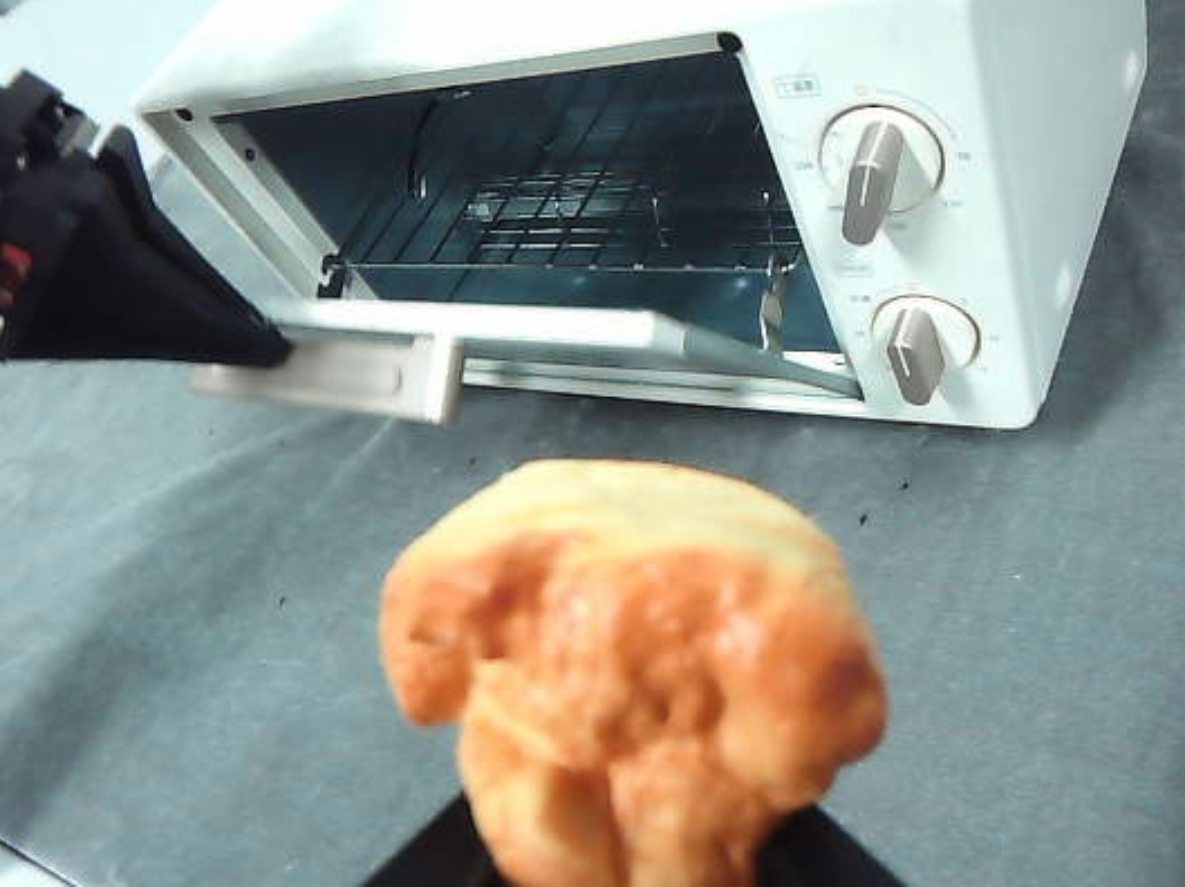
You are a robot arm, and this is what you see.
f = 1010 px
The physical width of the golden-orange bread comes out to 39 mm.
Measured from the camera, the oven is 282 mm away.
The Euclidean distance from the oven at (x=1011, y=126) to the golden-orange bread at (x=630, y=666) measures 258 mm.
